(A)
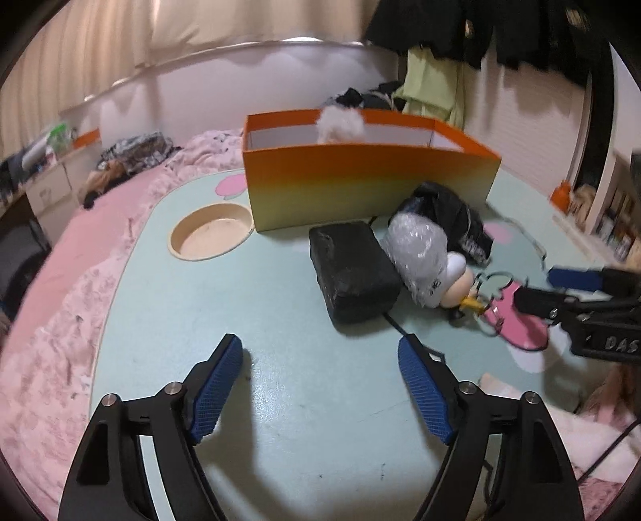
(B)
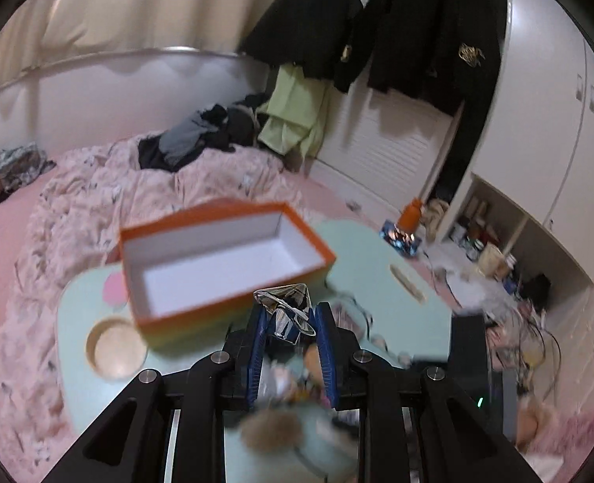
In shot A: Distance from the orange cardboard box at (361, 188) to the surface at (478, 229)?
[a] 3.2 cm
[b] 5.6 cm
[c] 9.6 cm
[c]
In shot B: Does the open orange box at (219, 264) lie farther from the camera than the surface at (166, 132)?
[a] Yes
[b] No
[b]
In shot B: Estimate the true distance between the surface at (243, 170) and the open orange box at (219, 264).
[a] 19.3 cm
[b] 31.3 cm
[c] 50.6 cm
[c]
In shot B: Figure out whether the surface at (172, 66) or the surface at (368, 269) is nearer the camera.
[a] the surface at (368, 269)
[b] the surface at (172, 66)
[a]
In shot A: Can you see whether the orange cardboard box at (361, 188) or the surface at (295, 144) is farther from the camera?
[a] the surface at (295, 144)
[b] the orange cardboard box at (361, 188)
[a]
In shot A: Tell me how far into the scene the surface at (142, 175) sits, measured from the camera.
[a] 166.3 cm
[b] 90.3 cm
[b]
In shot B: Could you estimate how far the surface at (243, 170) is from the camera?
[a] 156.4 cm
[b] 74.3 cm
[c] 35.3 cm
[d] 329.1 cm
[b]
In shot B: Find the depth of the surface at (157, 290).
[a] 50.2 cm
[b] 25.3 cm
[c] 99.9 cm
[b]
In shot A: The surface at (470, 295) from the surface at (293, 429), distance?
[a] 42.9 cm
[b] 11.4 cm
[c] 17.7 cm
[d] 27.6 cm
[b]
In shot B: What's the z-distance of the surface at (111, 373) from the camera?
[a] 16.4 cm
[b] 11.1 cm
[a]
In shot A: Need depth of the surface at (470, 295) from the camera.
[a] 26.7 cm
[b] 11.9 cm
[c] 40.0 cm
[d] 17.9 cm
[b]
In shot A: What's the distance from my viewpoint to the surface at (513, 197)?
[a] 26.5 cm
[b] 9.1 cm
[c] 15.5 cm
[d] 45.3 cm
[a]
